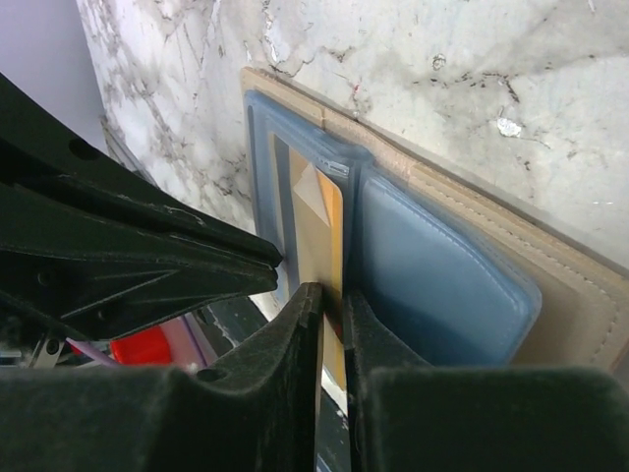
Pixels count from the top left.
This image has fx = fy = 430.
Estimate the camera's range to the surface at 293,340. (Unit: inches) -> 3.6
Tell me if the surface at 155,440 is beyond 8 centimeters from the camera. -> Nope
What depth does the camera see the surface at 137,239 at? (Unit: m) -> 0.148
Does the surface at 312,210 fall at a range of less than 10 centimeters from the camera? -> Nope
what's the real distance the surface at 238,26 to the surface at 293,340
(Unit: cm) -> 14.2
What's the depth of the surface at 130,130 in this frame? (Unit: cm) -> 48.2
